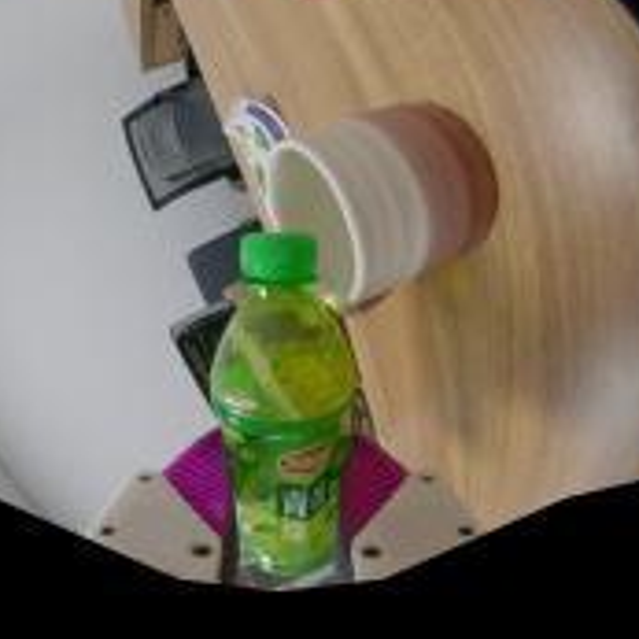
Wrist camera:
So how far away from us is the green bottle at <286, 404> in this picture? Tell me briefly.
The depth is 9.5 cm.
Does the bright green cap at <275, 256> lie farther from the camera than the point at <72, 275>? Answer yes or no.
No
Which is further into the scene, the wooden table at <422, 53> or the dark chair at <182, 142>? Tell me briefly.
It's the dark chair.
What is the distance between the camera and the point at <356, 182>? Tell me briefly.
Maybe 9.6 cm.
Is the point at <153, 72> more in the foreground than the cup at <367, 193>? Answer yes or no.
No
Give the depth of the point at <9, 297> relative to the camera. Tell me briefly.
99.8 cm, roughly.
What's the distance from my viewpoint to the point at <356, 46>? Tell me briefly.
I'd estimate 13.4 cm.
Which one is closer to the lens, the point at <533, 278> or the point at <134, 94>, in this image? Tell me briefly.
The closer one is the point at <533, 278>.
